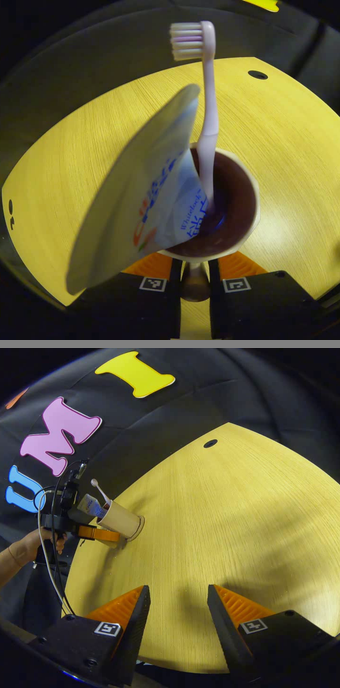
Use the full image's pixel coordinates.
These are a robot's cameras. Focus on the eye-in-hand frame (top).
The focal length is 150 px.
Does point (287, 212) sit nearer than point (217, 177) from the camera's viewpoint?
No

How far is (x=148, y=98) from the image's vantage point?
10.76 inches

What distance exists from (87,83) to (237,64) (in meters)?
0.379

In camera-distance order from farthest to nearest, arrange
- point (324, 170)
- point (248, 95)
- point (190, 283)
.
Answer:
point (248, 95)
point (324, 170)
point (190, 283)

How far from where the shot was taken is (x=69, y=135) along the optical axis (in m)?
0.282

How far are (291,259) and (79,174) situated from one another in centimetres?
38.7

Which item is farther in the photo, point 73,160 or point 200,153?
point 73,160

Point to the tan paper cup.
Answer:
(247, 221)

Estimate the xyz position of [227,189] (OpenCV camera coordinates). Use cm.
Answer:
(4.4, 1.7, 11.0)

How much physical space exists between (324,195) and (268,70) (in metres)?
0.398

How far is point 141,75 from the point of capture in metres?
0.293

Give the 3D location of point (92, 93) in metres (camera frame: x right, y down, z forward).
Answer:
(-0.189, -0.198, 0.277)

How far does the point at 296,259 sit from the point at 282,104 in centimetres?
33.7

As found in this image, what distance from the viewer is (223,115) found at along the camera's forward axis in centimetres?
23.4

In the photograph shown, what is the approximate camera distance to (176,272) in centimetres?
7.6

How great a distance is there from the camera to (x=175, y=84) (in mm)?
279

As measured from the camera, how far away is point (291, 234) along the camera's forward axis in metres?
0.147

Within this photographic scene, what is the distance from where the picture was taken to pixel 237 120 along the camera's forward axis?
0.228 m
